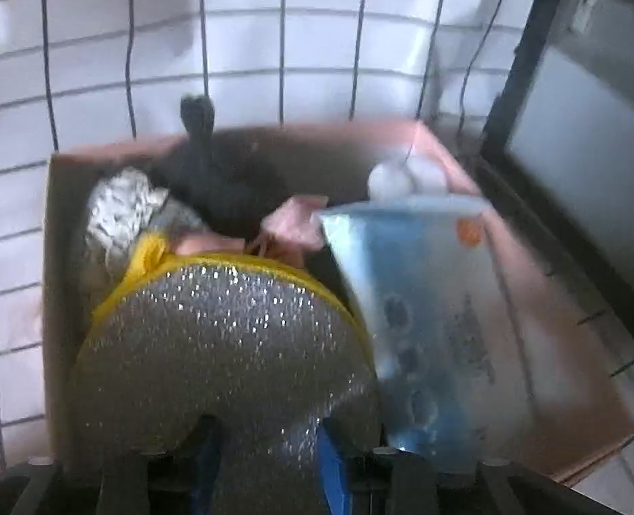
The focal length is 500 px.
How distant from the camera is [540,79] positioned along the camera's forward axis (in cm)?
28.8

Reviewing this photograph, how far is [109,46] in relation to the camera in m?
0.243

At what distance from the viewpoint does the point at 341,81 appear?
31.2 cm

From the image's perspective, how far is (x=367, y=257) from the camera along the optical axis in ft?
0.604

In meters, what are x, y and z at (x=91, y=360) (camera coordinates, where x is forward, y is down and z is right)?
(0.140, 0.031, -0.069)

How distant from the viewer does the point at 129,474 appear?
0.267 ft

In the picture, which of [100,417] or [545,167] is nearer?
[100,417]

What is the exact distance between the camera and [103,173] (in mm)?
213

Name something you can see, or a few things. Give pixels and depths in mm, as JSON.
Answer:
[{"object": "pink box", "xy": [569, 348], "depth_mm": 188}, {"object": "glittery silver sponge", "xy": [222, 355], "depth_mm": 145}, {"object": "dark plush toy", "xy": [209, 170], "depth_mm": 197}]

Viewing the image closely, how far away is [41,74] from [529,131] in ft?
0.980

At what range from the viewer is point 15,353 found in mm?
205

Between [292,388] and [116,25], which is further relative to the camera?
[116,25]

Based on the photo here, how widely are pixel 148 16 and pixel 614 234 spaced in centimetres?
29.2

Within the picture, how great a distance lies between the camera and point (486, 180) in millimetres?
349

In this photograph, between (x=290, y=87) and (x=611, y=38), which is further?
(x=290, y=87)

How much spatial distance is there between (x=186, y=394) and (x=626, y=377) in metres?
0.258

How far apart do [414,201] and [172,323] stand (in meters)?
0.115

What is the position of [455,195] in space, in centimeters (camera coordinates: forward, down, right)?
(22.8, -2.9, 6.5)
